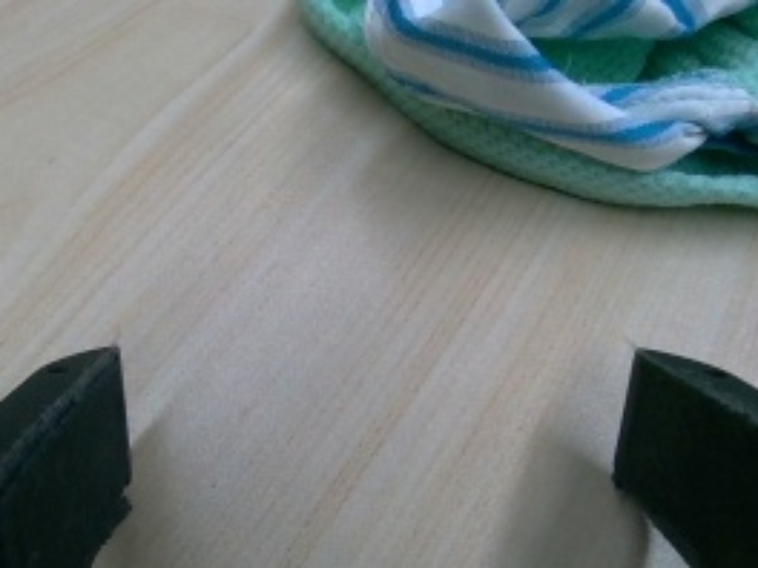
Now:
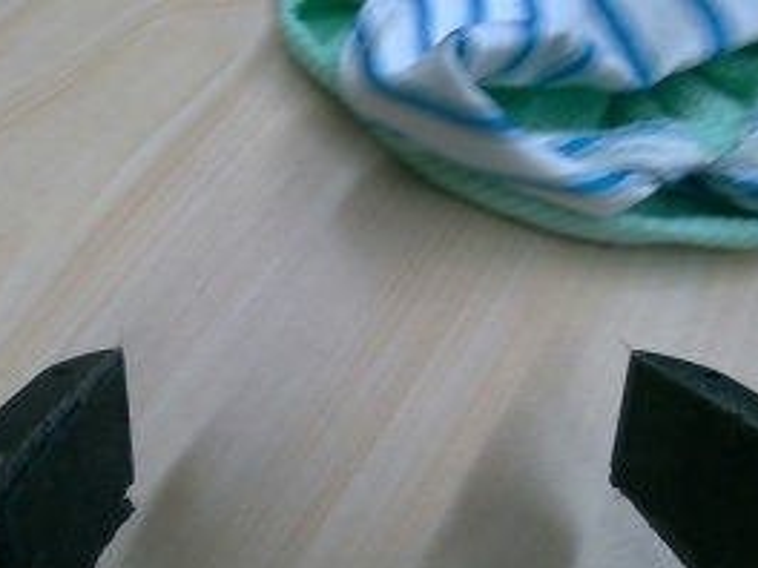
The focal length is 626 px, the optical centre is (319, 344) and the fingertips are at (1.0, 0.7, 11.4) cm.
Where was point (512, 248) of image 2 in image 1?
[545, 213]
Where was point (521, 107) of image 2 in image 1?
[556, 58]
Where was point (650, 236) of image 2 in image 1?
[695, 194]
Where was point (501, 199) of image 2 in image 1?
[533, 159]
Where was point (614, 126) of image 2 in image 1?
[654, 79]
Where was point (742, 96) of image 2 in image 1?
out of view
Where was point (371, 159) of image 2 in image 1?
[394, 128]
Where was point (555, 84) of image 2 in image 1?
[592, 34]
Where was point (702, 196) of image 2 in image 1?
[747, 155]
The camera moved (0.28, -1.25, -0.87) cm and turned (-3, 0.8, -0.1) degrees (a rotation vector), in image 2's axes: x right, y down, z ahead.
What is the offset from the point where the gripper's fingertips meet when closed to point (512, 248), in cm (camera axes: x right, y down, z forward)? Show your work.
In image 1: (545, 213)
Lens distortion: small
Corrected for the turn = (545, 213) rotated by (3, -0.8, 0.1) degrees = (538, 180)
Disparity in y = 180 - 248 = -68 px
Pixels from centre = 180 - 344 = -164 px
Depth = (focal length * move down - pixels from centre * move ahead) / disparity = (626 * (-1.25) - (-164) * (-0.87)) / (-68) = (-782.5 - 142.68) / (-68) = -925.18 / (-68) = 13.6 cm
Right of the camera = (x - centre x) * depth / focal length = (512 - 319) * 13.6 / 626 = 4.2 cm
Down from the camera = (y - centre y) * depth / focal length = (248 - 344) * 13.6 / 626 = -2.1 cm
Offset = (right, down, depth) - fingertips = (4.2, -2.1, 13.6) - (1.0, 0.7, 11.4) = (3.2, -2.8, 2.2) cm
If I closed now, would that point be between the fingertips? no
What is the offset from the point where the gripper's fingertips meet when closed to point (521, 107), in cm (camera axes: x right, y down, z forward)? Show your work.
In image 1: (556, 58)
Lens distortion: small
Corrected for the turn = (556, 58) rotated by (3, -0.8, 0.1) degrees = (553, 19)
Disparity in y = 19 - 107 = -88 px
Pixels from centre = 19 - 344 = -325 px
Depth = (focal length * move down - pixels from centre * move ahead) / disparity = (626 * (-1.25) - (-325) * (-0.87)) / (-88) = (-782.5 - 282.75) / (-88) = -1065.25 / (-88) = 12.1 cm
Right of the camera = (x - centre x) * depth / focal length = (521 - 319) * 12.1 / 626 = 3.9 cm
Down from the camera = (y - centre y) * depth / focal length = (107 - 344) * 12.1 / 626 = -4.6 cm
Offset = (right, down, depth) - fingertips = (3.9, -4.6, 12.1) - (1.0, 0.7, 11.4) = (2.9, -5.3, 0.7) cm
If I closed now, would that point be between the fingertips? no
